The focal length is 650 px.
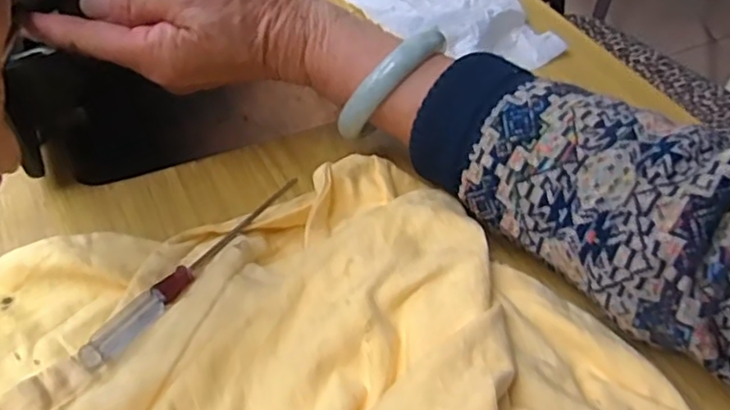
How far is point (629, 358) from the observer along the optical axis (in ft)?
0.863

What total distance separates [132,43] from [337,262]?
0.499 ft

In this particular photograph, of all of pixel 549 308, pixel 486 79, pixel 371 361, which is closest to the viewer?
pixel 371 361

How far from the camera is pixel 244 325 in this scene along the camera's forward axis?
25.9 centimetres

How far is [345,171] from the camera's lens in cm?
32.3

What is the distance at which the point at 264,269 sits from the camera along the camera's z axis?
0.289 meters

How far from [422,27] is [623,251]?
0.237 metres

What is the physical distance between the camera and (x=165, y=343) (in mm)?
262

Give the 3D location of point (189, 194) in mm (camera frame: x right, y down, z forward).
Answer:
(-93, -5, 345)

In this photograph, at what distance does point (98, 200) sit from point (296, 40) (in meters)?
0.133

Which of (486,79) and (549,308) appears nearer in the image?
(549,308)

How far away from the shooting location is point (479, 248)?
0.279m

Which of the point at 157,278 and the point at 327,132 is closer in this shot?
the point at 157,278

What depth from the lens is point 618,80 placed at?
0.431m

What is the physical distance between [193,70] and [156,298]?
4.53 inches

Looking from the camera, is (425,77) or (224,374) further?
(425,77)

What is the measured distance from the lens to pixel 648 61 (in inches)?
39.68

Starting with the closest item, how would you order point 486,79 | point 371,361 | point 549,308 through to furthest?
point 371,361 → point 549,308 → point 486,79

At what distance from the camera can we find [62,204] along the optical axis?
1.101 feet

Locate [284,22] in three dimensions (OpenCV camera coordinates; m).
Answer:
(-0.039, -0.089, 0.316)

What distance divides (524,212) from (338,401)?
0.376ft

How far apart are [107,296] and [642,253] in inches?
8.95

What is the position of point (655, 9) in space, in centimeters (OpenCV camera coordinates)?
(61.6, -41.4, 137.3)
